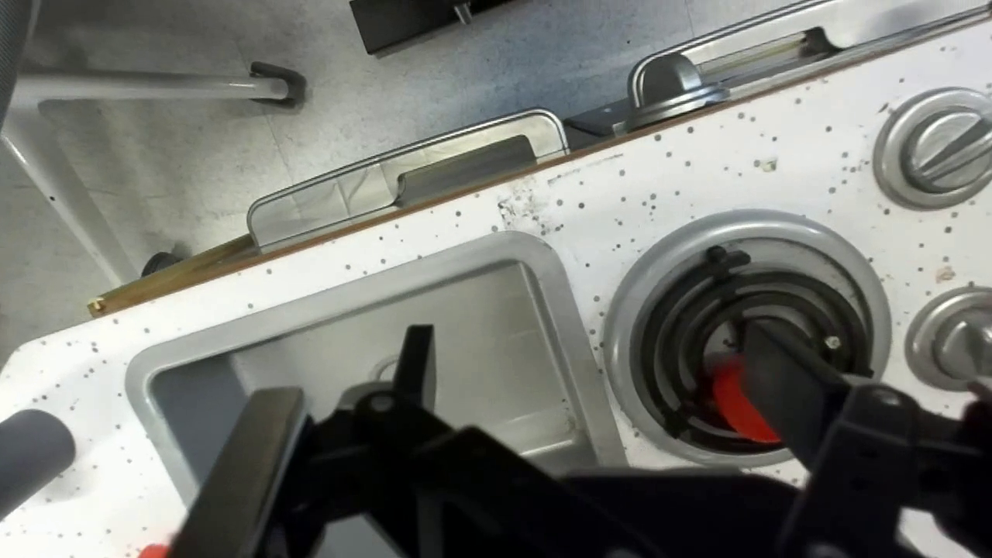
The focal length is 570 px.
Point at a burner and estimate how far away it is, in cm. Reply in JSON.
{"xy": [752, 264], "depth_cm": 27.3}
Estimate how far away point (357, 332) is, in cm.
37.9
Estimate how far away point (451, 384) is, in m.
0.385
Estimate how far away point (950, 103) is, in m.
0.249
